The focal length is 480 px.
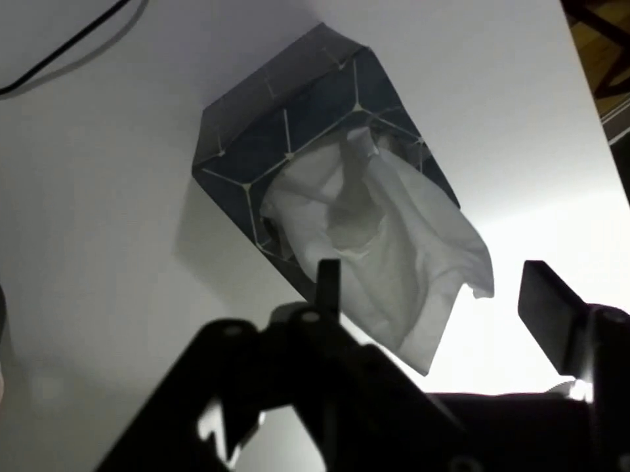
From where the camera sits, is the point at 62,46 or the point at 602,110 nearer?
the point at 62,46

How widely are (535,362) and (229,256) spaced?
38.8 cm

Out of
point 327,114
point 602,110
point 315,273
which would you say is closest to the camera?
point 315,273

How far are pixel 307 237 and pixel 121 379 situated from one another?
316mm

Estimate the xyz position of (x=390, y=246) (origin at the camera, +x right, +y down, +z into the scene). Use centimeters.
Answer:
(3.6, 0.5, 22.5)

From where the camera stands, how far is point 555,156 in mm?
435

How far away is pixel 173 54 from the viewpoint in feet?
1.116

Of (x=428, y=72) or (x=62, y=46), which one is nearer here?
(x=62, y=46)

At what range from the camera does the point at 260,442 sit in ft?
1.742

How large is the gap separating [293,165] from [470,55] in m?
0.208

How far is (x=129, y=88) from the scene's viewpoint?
1.135ft

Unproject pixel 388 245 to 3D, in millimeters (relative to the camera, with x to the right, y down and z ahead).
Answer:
(35, 5, 226)

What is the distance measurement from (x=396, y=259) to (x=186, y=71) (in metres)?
0.220

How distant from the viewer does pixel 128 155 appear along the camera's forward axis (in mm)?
367

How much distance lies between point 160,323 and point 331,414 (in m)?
0.372

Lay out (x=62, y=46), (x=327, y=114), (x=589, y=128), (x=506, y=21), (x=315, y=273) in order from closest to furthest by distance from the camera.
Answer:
(x=315, y=273)
(x=327, y=114)
(x=62, y=46)
(x=506, y=21)
(x=589, y=128)

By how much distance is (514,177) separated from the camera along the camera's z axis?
1.435ft

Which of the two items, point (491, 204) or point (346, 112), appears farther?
point (491, 204)

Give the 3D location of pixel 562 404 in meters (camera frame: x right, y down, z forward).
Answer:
(0.048, 0.033, 0.091)

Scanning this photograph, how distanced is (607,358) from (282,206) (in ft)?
0.598

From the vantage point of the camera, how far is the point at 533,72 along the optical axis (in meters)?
0.393

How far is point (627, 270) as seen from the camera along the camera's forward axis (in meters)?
0.521

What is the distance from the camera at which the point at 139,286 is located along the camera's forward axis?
1.380 ft
